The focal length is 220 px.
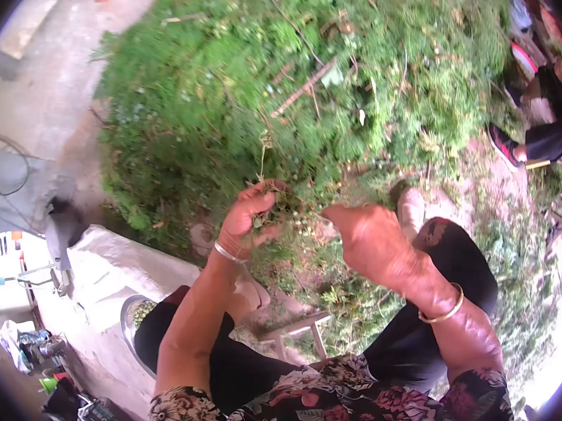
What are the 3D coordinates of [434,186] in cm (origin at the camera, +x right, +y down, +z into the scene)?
(50.7, -7.5, 58.2)

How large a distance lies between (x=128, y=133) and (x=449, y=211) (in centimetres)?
114.1

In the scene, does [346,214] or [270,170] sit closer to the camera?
[346,214]

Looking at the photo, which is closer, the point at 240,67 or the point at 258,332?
the point at 240,67

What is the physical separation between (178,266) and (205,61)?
643 mm

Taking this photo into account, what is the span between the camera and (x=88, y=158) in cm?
80.0

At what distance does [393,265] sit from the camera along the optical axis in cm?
18.4

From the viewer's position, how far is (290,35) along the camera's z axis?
34.1cm

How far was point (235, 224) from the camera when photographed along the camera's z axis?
1.021ft

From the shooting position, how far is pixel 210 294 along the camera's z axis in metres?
0.278

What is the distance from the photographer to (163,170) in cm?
66.2

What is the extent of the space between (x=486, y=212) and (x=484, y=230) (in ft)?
0.229

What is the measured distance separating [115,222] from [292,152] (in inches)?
35.26

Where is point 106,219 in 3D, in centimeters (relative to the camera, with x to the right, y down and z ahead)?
(-90.0, 5.6, 84.5)

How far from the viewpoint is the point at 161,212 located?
2.312 feet

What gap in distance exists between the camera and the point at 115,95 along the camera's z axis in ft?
1.726

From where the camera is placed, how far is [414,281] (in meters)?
0.175

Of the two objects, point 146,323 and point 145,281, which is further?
point 145,281

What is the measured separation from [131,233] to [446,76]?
1.292 meters

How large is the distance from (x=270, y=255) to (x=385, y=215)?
1.625 ft

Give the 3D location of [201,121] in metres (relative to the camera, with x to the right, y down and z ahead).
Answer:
(-0.210, -0.233, 0.510)

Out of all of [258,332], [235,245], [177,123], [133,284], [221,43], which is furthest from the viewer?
[258,332]

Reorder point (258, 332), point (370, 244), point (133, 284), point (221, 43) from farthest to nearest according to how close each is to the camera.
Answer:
point (258, 332), point (133, 284), point (221, 43), point (370, 244)
